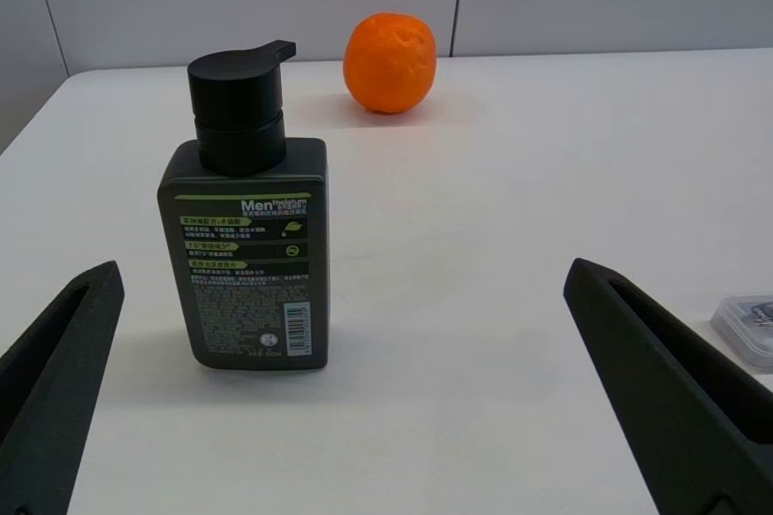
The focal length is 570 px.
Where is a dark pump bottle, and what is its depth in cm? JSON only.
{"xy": [243, 186], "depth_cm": 20.7}
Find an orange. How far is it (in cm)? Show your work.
Pixel: (392, 49)
Opposite edges: (345, 56), (435, 69)
Apparent size = √((435 - 345)² + (69 - 56)²) = 91 px
True size ≈ 7.3 cm
Depth = focal length · true size / apparent size = 570 · 7.3 / 91 = 45.7 cm
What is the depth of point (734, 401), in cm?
8.2
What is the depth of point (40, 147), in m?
0.463
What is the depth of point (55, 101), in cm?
53.6
